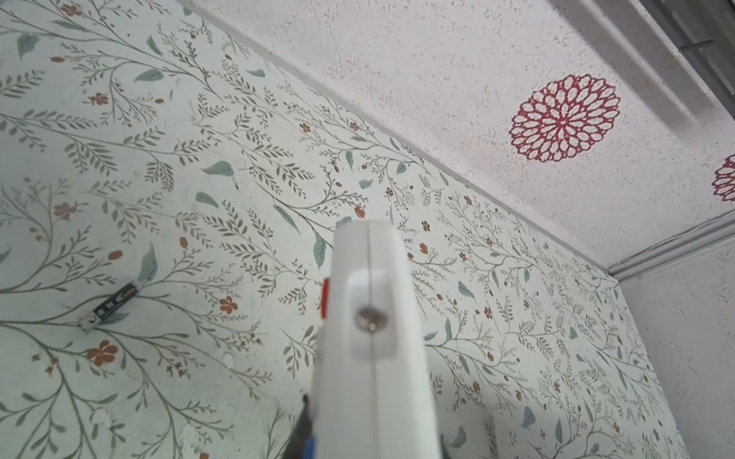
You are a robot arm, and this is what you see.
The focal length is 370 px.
Question: I'd like to know which is nearer the camera: the spot at pixel [475, 193] or the spot at pixel [273, 7].
Answer: Between the spot at pixel [475, 193] and the spot at pixel [273, 7], the lens is nearest to the spot at pixel [273, 7].

Question: How much distance separates the camera from the spot at pixel [11, 58]? (in centimeters) No need to be exact.
Answer: The camera is separated from the spot at pixel [11, 58] by 31 cm.

Question: What is the depth value of the spot at pixel [144, 91]? (in centimeters) No need to be exact.
Answer: The range from the camera to the spot at pixel [144, 91] is 37 cm.

Question: how far away is the spot at pixel [422, 197] from the camera in this shot
(in centimeters) No need to be exact.
Answer: The spot at pixel [422, 197] sits 56 cm from the camera.

Question: Depth of the spot at pixel [423, 187] from the viewer? (in centimeters) No need to be exact.
Answer: The depth of the spot at pixel [423, 187] is 58 cm.

